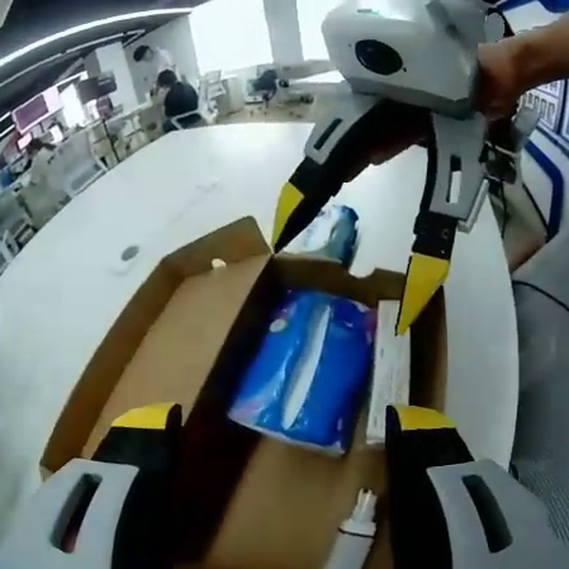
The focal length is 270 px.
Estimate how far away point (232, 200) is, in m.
0.468
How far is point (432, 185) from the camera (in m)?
0.112
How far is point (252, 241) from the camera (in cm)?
24.5
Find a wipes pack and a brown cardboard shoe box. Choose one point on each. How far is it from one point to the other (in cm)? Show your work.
Wipes pack: at (303, 380), depth ~ 18.9 cm
Brown cardboard shoe box: at (262, 503), depth ~ 17.5 cm
Difference across the image ~ 11.7 cm
Depth difference = 18.9 - 17.5 = 1.4 cm
Distance = sqrt(difference across the image**2 + depth difference**2) = sqrt(11.7**2 + 1.4**2) = 11.8 cm
